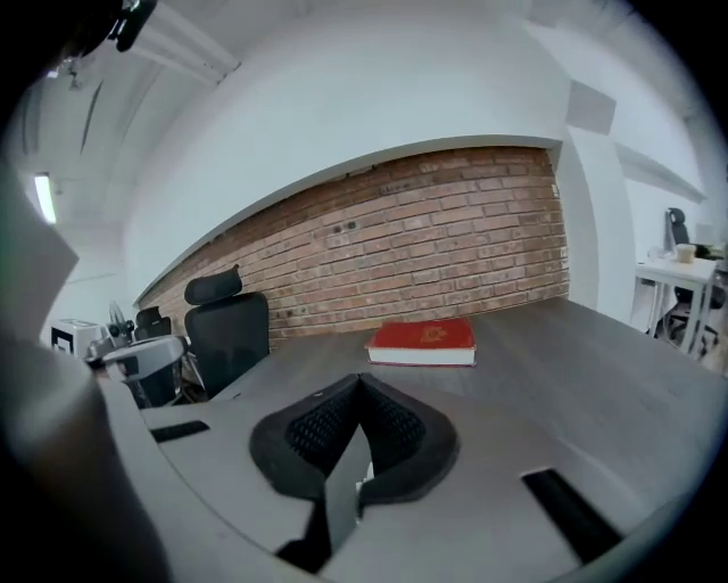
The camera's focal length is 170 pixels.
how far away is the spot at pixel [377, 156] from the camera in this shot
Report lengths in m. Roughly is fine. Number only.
0.58
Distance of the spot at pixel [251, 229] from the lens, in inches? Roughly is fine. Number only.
35
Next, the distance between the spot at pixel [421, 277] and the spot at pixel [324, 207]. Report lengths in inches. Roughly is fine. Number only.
22
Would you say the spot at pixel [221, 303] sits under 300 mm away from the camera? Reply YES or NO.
NO
